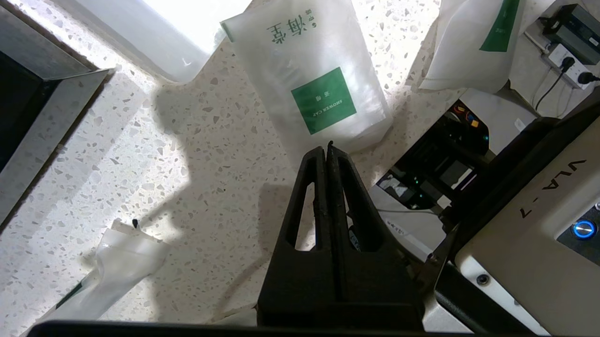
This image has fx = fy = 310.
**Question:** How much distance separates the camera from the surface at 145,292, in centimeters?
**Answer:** Its depth is about 22.1 centimeters.

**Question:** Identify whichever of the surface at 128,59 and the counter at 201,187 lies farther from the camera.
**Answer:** Looks like the counter at 201,187.

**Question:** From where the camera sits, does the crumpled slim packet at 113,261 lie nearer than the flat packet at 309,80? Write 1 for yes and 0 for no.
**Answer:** 0

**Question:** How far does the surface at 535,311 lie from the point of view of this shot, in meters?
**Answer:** Somewhere near 0.180 meters.

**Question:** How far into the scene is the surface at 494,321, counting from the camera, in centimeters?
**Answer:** I'd say 27.5 centimeters.

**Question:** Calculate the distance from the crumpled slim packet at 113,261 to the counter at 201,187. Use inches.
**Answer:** That's roughly 2.8 inches.

